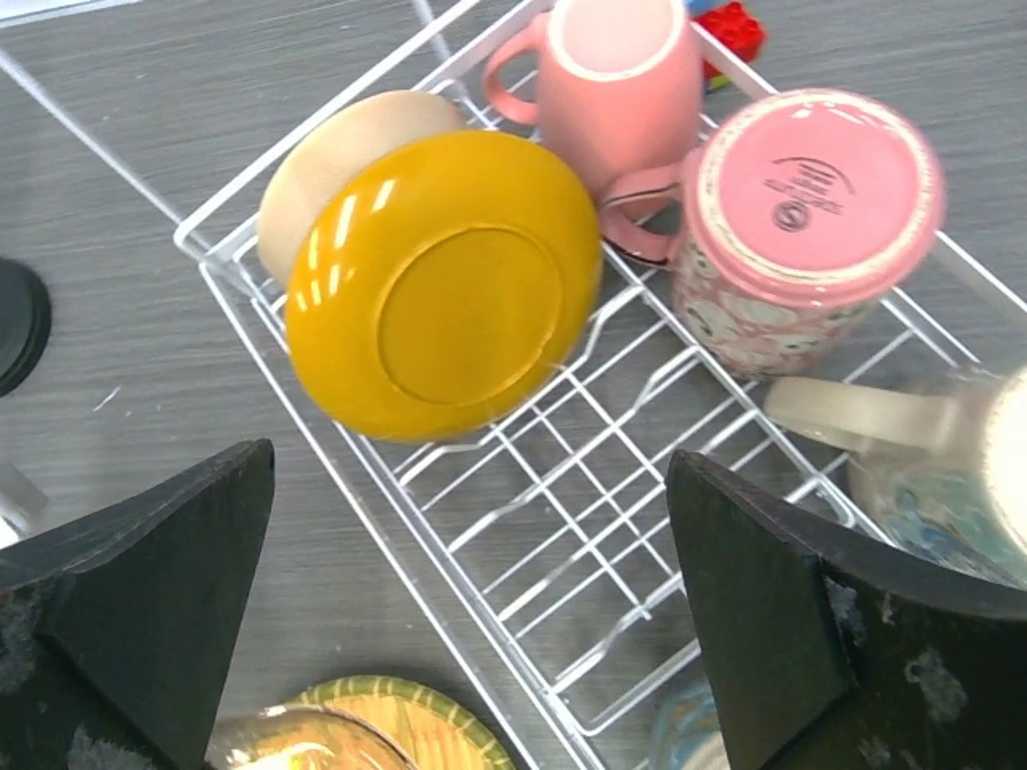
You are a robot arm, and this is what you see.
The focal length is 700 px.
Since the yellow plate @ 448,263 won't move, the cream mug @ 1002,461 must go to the left in the image to meet it.
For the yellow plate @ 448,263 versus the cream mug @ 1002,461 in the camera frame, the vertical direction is up.
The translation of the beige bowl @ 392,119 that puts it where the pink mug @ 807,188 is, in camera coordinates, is 15 cm to the right, 4 cm down and 3 cm back.
